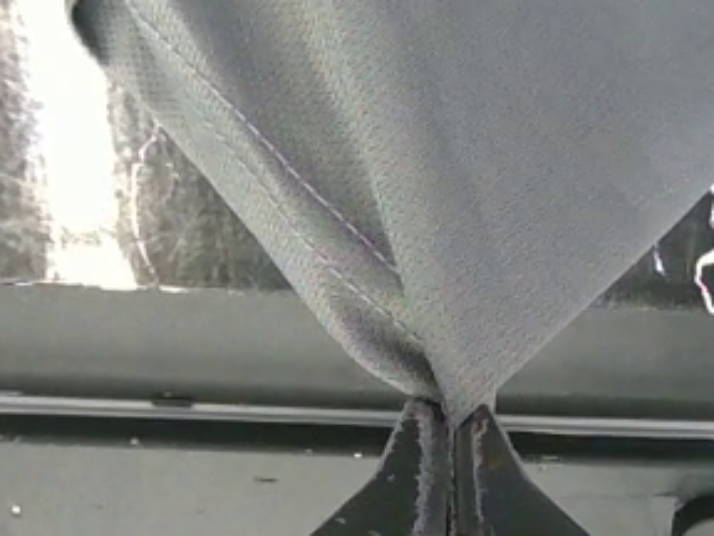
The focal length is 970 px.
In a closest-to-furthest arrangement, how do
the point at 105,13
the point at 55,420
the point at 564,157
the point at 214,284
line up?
the point at 564,157 → the point at 105,13 → the point at 214,284 → the point at 55,420

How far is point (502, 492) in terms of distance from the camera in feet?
0.340

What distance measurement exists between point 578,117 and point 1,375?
15.8 centimetres

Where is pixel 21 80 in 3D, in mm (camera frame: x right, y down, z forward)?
(-73, -41, 221)

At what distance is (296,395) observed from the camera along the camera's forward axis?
0.826ft

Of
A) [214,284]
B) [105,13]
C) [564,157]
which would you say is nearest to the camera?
[564,157]

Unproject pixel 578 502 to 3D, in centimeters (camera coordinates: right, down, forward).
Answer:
(5.9, 6.2, 25.2)

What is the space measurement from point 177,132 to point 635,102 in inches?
3.81

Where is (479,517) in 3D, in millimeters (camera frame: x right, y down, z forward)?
(12, 25, 97)

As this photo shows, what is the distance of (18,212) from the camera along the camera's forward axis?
0.765 ft

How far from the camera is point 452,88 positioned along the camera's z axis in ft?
0.627

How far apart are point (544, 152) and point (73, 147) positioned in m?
0.106

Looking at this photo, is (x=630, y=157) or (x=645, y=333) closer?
(x=630, y=157)

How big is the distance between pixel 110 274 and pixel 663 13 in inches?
5.44

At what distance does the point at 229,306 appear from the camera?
0.241 m

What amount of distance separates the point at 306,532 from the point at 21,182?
0.113m

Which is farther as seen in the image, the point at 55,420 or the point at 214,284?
the point at 55,420

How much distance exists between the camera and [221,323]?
0.243 metres

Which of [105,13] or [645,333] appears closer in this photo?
[105,13]

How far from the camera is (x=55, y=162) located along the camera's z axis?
0.748ft

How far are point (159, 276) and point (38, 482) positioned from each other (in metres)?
0.069

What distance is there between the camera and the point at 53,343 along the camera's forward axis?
9.77 inches

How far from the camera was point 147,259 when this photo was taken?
0.770ft
